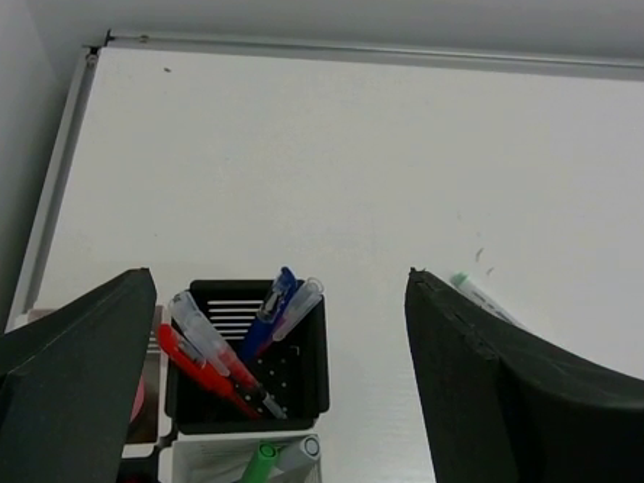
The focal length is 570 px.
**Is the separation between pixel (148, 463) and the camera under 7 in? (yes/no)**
No.

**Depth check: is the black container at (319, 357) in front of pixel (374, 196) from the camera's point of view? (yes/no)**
Yes.

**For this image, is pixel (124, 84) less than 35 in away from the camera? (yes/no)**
Yes.

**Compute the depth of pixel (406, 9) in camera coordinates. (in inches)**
23.7 in.

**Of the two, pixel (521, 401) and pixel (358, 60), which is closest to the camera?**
Pixel (521, 401).

